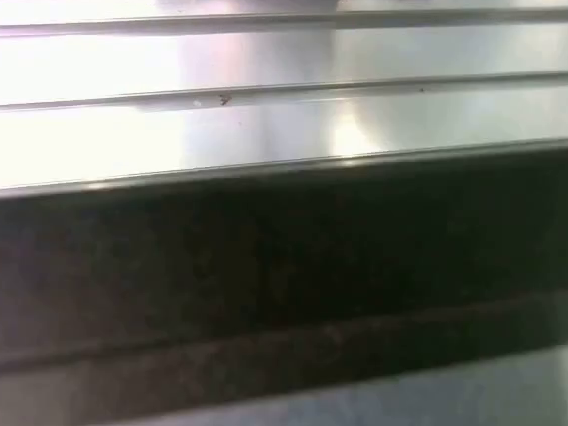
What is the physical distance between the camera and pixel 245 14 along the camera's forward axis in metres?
0.206

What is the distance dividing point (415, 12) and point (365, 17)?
1.17 inches

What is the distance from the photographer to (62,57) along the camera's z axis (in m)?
0.185

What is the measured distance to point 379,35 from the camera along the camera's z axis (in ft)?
0.709

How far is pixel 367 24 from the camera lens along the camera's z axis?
0.710 feet

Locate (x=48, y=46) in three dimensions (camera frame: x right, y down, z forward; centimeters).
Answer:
(-11.5, -8.1, 18.6)

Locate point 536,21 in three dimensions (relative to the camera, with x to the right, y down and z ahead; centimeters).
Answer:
(14.9, -11.3, 23.6)

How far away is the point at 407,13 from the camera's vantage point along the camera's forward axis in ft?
0.727

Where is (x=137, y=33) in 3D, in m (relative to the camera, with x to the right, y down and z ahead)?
(-0.074, -0.091, 0.197)

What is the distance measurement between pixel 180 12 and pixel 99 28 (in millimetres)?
41

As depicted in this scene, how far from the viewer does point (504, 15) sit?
23.4cm

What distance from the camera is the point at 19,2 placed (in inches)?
7.45

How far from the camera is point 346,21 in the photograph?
0.215m

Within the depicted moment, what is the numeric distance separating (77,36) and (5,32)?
0.033 meters

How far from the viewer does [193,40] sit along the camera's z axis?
200 mm
